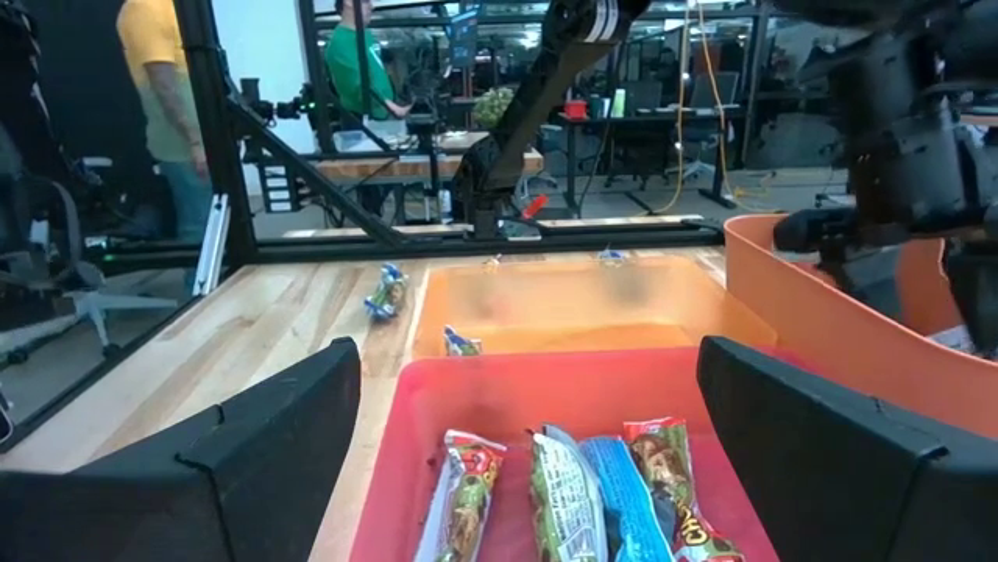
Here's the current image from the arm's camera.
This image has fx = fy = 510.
Relative to the jaws, the side-to-side position of the bin @ <875, 353> is 0.18 m right.
The forward offset of the bin @ <875, 353> from the gripper's fingertips along the gripper's axis is 0.13 m.
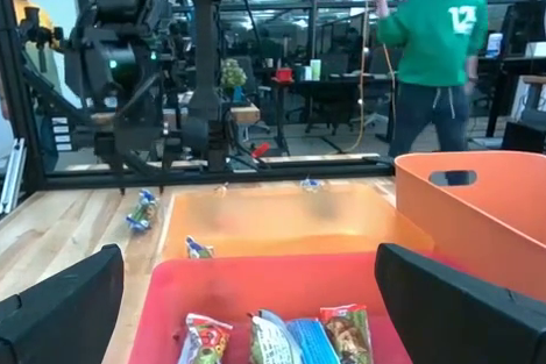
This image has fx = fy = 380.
Relative to the jaws, the side-to-side position of the bin @ <515, 236> is 0.18 m right.
The forward offset of the bin @ <515, 236> from the gripper's fingertips along the gripper's axis is 0.13 m.
